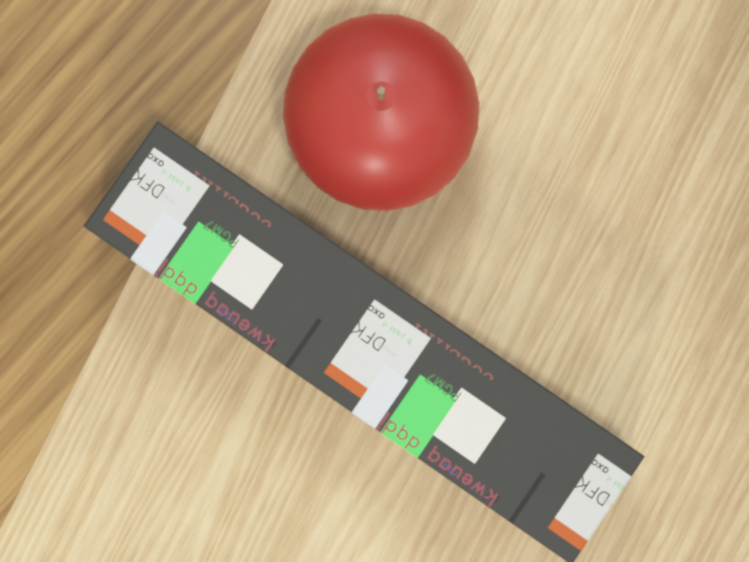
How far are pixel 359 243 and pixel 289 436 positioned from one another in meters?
0.07

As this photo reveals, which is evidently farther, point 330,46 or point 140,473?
point 140,473

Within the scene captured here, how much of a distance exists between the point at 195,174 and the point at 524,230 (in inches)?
4.87

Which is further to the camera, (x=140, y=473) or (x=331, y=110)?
(x=140, y=473)

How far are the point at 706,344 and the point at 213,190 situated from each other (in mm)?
187

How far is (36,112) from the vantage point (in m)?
0.65

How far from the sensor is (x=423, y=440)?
59.9 cm

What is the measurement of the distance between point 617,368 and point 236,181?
0.507 ft

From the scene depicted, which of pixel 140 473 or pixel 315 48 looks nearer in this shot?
pixel 315 48

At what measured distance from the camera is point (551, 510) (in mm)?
597

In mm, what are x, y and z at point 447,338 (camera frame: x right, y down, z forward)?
(25, 20, 602)

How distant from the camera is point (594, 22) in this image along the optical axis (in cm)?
64.9

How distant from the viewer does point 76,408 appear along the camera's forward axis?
639 mm

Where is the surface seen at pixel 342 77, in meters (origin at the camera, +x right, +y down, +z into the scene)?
(-0.011, -0.068, 0.586)

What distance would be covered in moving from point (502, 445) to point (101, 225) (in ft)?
0.51

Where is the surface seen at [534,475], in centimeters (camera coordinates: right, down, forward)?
(5.4, 6.6, 59.8)

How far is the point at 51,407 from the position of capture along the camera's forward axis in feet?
2.10

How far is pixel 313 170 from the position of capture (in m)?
0.60

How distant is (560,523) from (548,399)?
42 millimetres

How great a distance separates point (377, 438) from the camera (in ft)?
2.09

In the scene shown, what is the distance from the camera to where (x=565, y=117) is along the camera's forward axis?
0.65 metres
